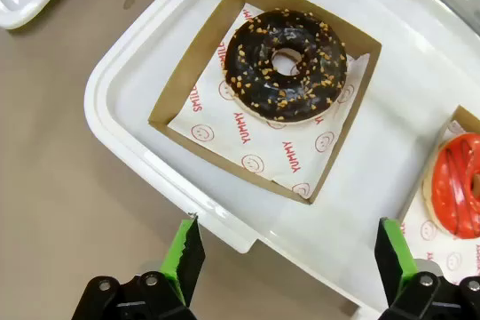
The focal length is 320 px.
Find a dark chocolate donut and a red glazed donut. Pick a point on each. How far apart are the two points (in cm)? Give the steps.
Dark chocolate donut: at (279, 97), depth ≈ 21.9 cm
Red glazed donut: at (466, 188), depth ≈ 22.6 cm
Gap across the image ≈ 16.4 cm
Depth gap = 22.6 - 21.9 = 0.7 cm
Total distance = √(gap across the image² + depth gap²) = √(16.4² + 0.7²) = 16.4 cm
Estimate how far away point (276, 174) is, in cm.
24.4
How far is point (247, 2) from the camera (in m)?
0.261
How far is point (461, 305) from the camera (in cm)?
8.1
